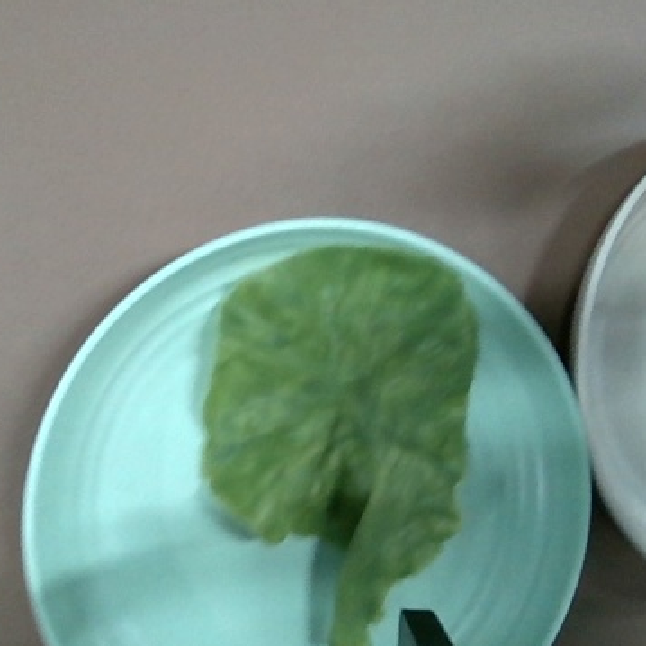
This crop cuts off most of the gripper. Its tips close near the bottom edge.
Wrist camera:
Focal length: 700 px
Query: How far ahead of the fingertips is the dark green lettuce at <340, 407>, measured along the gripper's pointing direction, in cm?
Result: It's 9.0 centimetres.
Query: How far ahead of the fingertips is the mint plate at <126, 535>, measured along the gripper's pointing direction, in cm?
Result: It's 7.4 centimetres.
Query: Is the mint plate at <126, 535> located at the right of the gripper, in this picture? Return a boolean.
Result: false
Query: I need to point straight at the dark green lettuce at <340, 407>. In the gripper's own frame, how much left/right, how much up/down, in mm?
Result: Move the gripper 47 millimetres right and 44 millimetres up.
